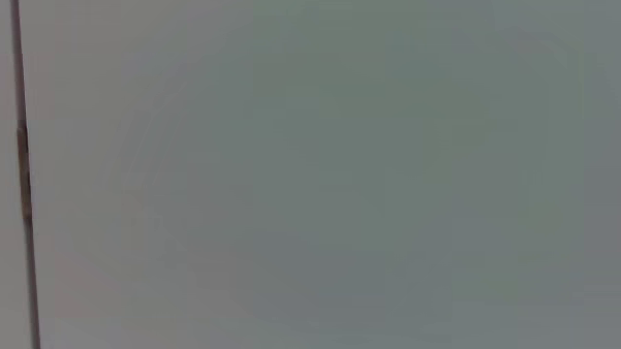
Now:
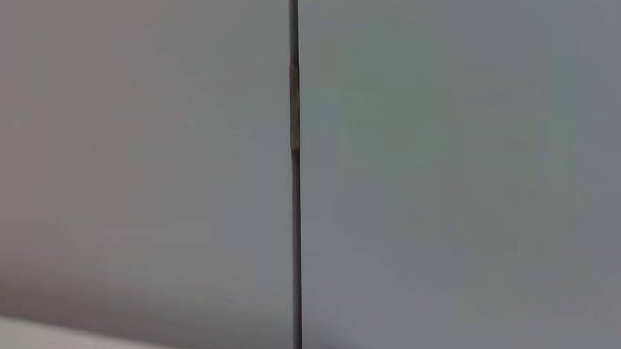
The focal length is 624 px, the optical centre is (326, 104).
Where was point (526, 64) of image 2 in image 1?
[252, 113]
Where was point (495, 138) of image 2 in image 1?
[227, 187]
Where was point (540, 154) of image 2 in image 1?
[270, 200]
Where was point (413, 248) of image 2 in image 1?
[150, 304]
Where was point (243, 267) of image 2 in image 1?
out of view
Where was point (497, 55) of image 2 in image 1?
[225, 104]
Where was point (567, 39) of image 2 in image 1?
[288, 89]
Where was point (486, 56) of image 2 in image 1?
[214, 106]
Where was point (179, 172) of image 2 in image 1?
out of view
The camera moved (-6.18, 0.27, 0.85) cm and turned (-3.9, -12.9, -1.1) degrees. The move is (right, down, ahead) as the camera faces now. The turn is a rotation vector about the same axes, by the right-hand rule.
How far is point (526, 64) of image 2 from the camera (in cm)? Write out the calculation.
Same point in image 1: (252, 113)
Lens distortion: small
Without the rotation = (252, 113) rotated by (3.9, 12.9, 1.1) degrees = (393, 70)
Parallax in x = 393 - 526 = -133 px
Pixels from centre = 393 - 326 = 67 px
Depth = (focal length * move right - pixels from centre * move ahead) / parallax = (624 * (-6.18) - 67 * 0.85) / (-133) = (-3856.32 - 56.95) / (-133) = -3913.27 / (-133) = 29.4 cm
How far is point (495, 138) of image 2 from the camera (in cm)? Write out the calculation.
Same point in image 1: (227, 187)
Lens distortion: small
Without the rotation = (227, 187) rotated by (3.9, 12.9, 1.1) degrees = (367, 143)
Parallax in x = 367 - 495 = -128 px
Pixels from centre = 367 - 326 = 41 px
Depth = (focal length * move right - pixels from centre * move ahead) / parallax = (624 * (-6.18) - 41 * 0.85) / (-128) = (-3856.32 - 34.85) / (-128) = -3891.17 / (-128) = 30.4 cm
